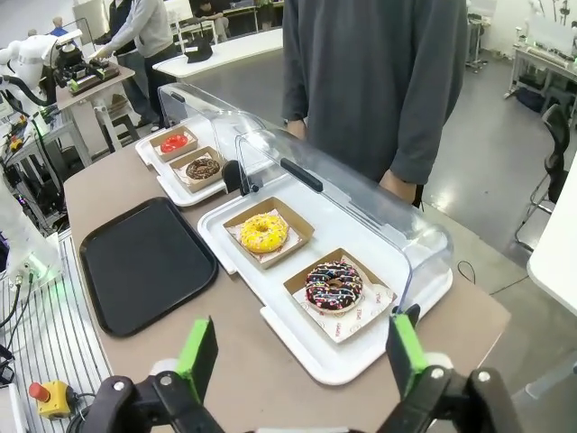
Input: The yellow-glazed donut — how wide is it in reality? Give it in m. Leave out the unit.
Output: 0.088
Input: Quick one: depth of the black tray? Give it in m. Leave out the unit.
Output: 0.636
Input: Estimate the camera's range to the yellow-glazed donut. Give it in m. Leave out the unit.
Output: 0.605
